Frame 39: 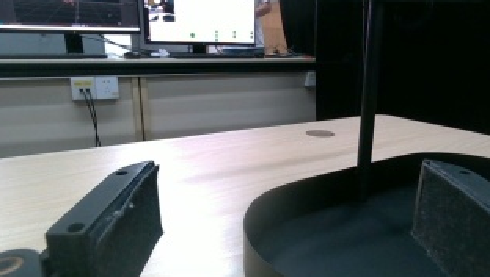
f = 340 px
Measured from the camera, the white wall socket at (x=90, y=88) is 1.3 m away.
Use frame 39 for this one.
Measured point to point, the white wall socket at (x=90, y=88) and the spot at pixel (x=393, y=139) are 1.2 m apart.
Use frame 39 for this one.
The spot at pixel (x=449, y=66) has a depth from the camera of 1.1 m.
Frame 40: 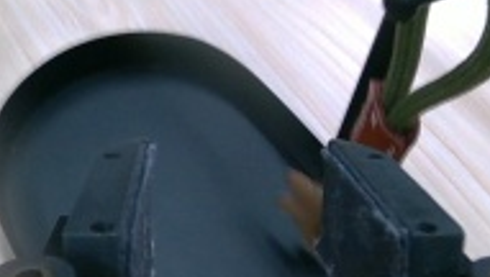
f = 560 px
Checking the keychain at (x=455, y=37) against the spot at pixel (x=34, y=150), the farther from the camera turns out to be the keychain at (x=455, y=37).
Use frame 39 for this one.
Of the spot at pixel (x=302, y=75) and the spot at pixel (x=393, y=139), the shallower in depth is the spot at pixel (x=393, y=139).
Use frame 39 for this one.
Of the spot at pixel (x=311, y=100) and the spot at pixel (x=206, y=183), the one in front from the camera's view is the spot at pixel (x=206, y=183).
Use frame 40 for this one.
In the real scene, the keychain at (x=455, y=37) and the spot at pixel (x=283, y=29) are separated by 0.1 m, point to point.
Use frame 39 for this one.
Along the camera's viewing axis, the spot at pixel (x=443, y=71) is 1.1 m out.
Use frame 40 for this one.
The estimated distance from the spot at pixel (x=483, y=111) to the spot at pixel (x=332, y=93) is 0.1 m.
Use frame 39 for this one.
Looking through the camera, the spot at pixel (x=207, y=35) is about 1.8 m away.
